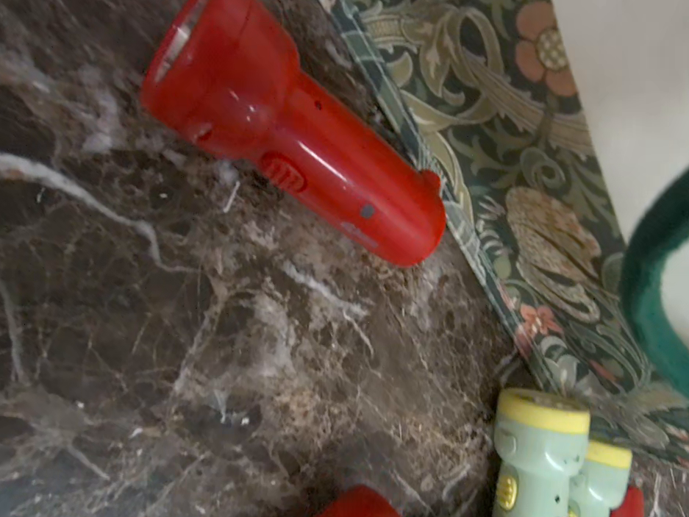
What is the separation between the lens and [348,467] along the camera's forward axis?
8.54 inches

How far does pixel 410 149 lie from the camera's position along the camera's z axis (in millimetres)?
236

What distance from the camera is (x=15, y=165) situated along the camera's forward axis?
0.471 ft

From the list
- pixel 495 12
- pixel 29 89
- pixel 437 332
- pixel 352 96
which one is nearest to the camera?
pixel 29 89

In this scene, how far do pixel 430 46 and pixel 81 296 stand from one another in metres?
0.166

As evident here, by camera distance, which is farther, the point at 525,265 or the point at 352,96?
the point at 525,265

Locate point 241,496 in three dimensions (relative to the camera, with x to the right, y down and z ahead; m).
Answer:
(-0.040, 0.086, 0.186)

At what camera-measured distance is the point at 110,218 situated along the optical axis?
15.9 centimetres

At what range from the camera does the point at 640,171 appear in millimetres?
166

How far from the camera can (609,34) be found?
0.150 metres

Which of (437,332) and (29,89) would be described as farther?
(437,332)

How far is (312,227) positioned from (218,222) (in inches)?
1.63

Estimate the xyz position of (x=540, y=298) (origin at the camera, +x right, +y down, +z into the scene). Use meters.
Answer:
(0.109, 0.022, 0.278)

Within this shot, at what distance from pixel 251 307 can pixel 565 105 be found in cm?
13.2

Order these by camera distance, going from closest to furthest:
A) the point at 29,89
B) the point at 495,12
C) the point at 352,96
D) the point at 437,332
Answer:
the point at 29,89
the point at 495,12
the point at 352,96
the point at 437,332

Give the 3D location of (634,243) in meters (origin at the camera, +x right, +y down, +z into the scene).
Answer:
(0.080, -0.004, 0.139)

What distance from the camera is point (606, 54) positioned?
15.4cm

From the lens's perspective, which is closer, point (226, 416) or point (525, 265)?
point (226, 416)

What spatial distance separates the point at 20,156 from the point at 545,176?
18.6 centimetres

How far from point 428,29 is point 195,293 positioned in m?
0.139

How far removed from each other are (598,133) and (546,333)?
0.153 meters

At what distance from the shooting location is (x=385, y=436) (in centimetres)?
23.0

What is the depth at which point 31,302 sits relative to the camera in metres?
0.146
